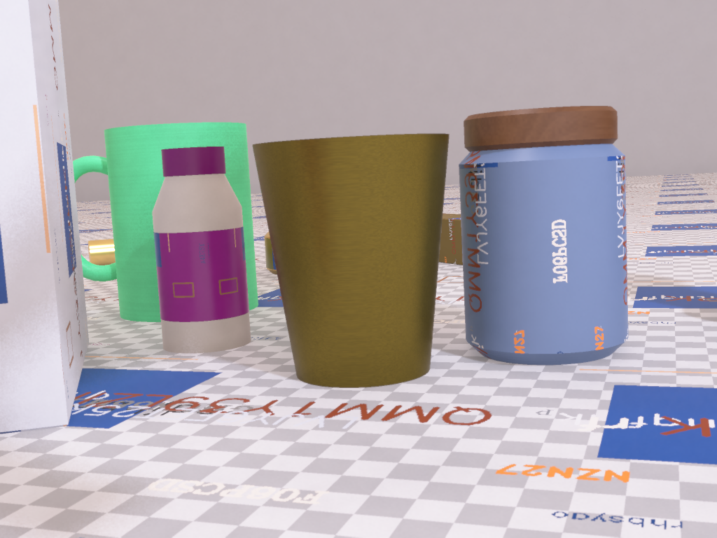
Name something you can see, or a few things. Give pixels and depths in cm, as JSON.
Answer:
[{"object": "cup", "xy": [356, 252], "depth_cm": 31.7}, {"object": "bottle", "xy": [200, 254], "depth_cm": 40.6}]

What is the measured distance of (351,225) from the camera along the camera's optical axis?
315 millimetres

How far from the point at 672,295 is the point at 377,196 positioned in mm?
259

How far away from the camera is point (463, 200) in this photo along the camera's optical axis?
364 mm

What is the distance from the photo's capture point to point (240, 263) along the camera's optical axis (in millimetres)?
420

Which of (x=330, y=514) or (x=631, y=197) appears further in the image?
(x=631, y=197)

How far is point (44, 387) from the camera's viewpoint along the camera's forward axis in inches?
11.63

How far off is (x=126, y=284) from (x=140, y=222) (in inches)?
1.59

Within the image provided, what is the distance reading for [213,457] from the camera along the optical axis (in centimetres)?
25.7

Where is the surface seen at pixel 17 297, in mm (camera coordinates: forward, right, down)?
(290, -113, 9)

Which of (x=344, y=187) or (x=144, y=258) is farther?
(x=144, y=258)

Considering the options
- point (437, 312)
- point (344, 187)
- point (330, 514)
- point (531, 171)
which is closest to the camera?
point (330, 514)

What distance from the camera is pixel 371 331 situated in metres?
0.325

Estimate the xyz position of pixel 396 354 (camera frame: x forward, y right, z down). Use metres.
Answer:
(0.330, 0.014, 0.032)

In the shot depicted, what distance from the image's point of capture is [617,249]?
349 mm

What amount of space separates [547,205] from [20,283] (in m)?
0.193

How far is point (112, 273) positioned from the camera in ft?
1.758
